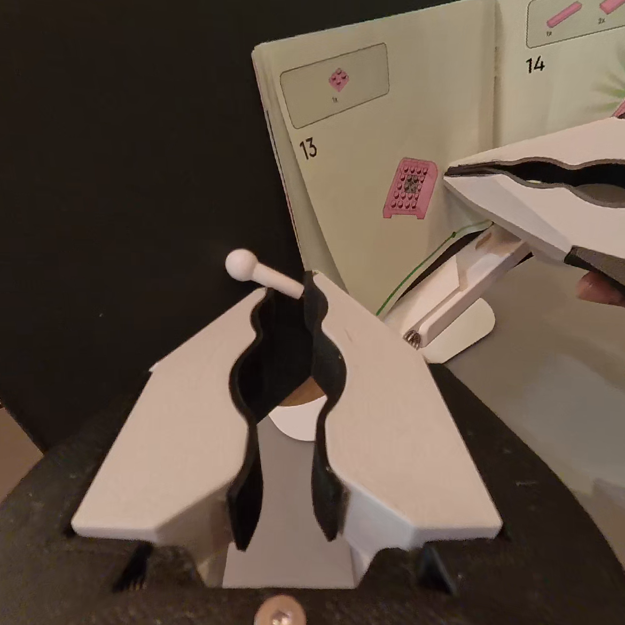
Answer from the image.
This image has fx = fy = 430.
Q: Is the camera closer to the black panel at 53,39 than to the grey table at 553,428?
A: yes
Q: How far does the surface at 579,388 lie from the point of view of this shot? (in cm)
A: It's 35.3 cm away.
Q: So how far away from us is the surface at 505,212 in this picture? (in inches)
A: I'd say 7.6 in.
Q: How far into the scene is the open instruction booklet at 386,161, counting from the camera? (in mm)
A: About 173 mm.
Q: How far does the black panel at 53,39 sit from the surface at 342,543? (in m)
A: I'd say 0.277 m.
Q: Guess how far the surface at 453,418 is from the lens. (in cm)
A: The depth is 8.5 cm.
